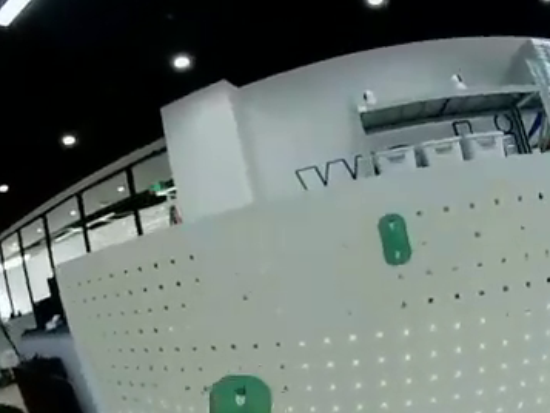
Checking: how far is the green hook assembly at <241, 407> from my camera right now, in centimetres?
10.8 centimetres
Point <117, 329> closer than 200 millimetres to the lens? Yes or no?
no
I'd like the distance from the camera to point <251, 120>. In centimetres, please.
290.5 centimetres
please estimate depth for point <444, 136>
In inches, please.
94.9 inches
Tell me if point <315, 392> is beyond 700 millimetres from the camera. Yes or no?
no
